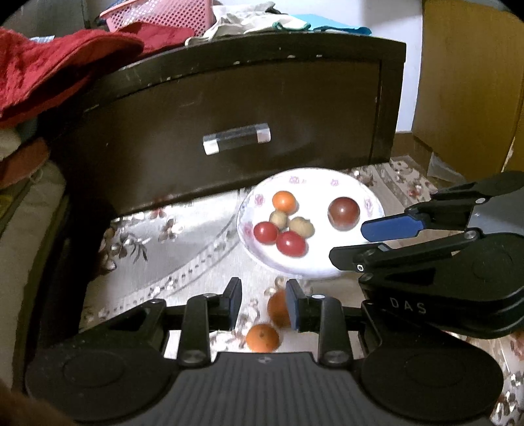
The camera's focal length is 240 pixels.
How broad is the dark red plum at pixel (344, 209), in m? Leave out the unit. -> 0.039
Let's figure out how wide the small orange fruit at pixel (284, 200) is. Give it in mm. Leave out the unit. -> 33
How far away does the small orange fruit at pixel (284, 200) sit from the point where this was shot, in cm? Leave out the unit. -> 30.7
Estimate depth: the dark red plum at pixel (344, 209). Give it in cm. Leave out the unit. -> 27.1
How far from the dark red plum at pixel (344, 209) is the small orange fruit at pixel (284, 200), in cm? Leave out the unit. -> 7.7
